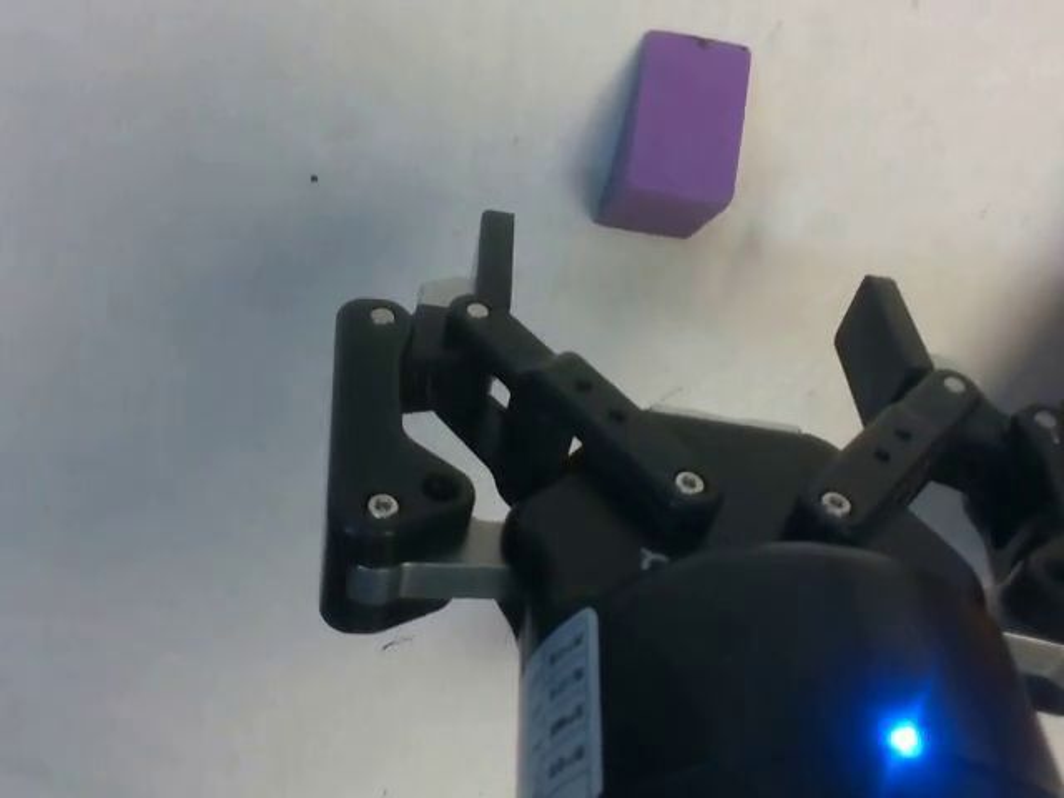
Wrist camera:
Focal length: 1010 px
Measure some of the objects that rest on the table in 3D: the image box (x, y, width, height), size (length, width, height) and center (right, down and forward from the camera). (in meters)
purple block: [597, 32, 154, 206]; [0.054, 0.030, 0.030]; [0.038, -0.066, 0.275] m

